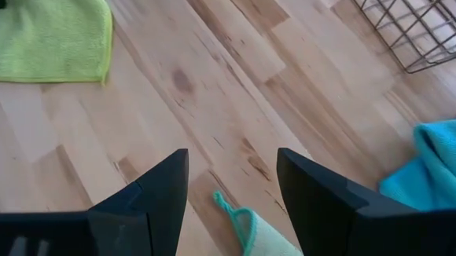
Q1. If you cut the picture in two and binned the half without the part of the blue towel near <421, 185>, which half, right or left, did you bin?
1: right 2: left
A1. 2: left

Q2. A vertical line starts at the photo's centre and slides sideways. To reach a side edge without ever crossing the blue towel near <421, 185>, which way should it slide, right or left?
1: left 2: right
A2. 1: left

